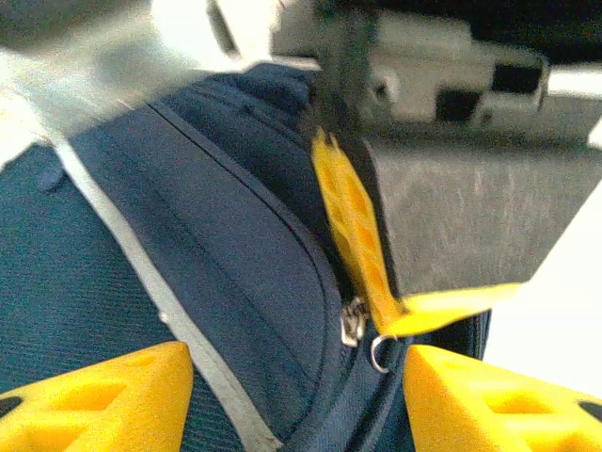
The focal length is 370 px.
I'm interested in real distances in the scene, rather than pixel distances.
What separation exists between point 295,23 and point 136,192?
102 mm

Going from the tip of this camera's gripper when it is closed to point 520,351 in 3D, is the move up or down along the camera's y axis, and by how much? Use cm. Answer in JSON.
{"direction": "down", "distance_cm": 2.6}

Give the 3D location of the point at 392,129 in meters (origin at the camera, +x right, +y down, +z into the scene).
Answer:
(0.018, -0.019, 0.070)

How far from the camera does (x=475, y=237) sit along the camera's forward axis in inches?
2.99

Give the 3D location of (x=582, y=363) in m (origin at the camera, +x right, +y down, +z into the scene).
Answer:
(0.134, 0.062, 0.170)

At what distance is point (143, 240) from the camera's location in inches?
5.94

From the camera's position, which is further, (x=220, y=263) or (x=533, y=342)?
(x=533, y=342)

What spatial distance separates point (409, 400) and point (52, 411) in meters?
0.077

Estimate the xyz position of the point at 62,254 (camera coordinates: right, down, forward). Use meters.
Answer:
(-0.108, 0.012, 0.170)

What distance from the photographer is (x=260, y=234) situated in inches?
5.12

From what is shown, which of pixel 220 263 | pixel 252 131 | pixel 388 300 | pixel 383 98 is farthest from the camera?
pixel 252 131

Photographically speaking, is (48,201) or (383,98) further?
(48,201)

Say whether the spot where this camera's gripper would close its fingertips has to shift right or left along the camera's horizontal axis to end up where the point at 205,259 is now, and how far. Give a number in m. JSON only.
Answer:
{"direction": "left", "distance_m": 0.033}

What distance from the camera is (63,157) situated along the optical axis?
19.6cm

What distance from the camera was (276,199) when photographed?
5.29 inches

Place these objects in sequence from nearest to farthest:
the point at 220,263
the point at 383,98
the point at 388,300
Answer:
the point at 383,98, the point at 388,300, the point at 220,263

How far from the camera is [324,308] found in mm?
112

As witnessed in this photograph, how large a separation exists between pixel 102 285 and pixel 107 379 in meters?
0.092

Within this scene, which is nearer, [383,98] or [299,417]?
[383,98]

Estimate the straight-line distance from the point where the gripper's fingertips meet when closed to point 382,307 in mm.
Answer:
26

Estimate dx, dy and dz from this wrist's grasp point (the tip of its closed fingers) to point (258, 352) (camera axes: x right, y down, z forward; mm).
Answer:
(-12, 4, 22)

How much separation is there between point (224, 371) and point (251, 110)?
12.4 centimetres

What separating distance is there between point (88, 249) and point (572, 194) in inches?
6.94

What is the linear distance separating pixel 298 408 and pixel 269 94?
15.1 cm

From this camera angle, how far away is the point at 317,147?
10.3 cm

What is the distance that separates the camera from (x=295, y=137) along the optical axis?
16.8 centimetres

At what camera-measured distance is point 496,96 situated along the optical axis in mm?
71
